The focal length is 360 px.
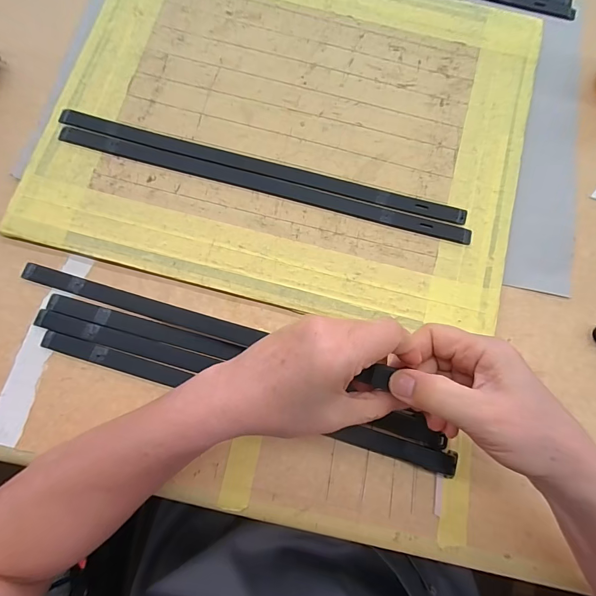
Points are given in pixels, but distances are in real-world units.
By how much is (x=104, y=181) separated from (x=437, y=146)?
0.338m

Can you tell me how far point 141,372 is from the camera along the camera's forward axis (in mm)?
311

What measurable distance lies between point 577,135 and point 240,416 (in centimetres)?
45.4

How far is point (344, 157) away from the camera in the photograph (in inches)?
14.36

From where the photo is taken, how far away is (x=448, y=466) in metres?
0.285

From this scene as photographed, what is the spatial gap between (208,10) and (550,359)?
0.515 metres

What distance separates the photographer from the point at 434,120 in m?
0.378

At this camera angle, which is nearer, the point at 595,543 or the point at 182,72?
the point at 595,543

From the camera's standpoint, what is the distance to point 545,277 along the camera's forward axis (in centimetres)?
34.9

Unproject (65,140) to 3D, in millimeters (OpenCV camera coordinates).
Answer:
(-235, -159, 361)

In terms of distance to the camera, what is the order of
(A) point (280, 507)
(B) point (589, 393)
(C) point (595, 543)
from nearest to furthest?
(C) point (595, 543) → (A) point (280, 507) → (B) point (589, 393)

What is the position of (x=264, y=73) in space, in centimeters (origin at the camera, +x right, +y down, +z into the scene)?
(-3.6, -24.4, 38.7)

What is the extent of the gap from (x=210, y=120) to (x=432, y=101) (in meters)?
0.238

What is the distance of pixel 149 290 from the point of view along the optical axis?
32.8 cm

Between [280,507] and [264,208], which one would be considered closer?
[280,507]

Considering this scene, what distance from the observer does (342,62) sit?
0.392 m

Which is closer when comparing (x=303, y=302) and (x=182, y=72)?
(x=303, y=302)

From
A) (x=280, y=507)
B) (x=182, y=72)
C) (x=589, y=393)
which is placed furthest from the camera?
(x=182, y=72)

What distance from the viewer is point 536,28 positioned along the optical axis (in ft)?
1.338

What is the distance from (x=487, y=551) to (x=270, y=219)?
336 millimetres

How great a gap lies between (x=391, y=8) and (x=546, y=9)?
0.614 ft

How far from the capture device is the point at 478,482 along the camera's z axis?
0.975 feet

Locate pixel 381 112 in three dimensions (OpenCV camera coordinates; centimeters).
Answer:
(8.8, -19.6, 37.7)
